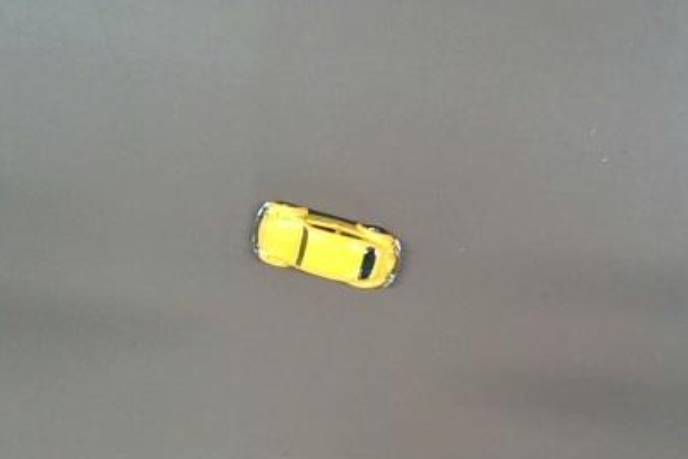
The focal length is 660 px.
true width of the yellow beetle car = 0.048 meters
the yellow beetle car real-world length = 0.111 meters
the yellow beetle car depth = 0.481 meters
